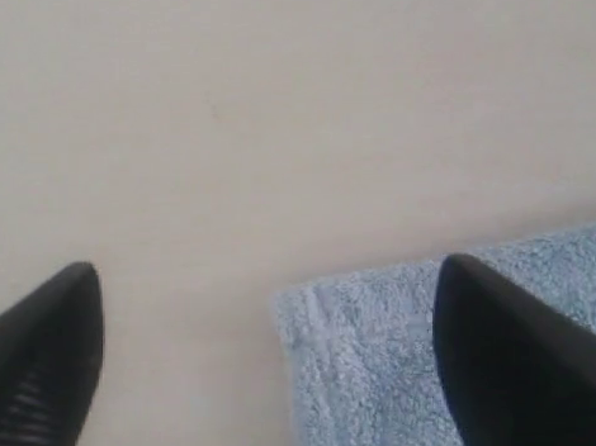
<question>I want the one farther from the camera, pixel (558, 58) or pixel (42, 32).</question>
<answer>Pixel (42, 32).</answer>
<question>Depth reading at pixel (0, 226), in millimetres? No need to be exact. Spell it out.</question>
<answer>Two hundred ninety-three millimetres.</answer>
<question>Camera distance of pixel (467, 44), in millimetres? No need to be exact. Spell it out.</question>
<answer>Two hundred sixty-four millimetres.</answer>
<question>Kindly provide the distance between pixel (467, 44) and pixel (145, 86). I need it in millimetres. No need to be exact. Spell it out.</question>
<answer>One hundred forty-nine millimetres.</answer>
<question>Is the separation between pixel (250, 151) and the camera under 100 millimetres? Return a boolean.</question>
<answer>False</answer>
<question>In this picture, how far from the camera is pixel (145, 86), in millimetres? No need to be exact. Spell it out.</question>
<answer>Two hundred ninety-four millimetres.</answer>
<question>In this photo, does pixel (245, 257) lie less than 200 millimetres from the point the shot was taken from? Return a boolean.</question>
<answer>False</answer>
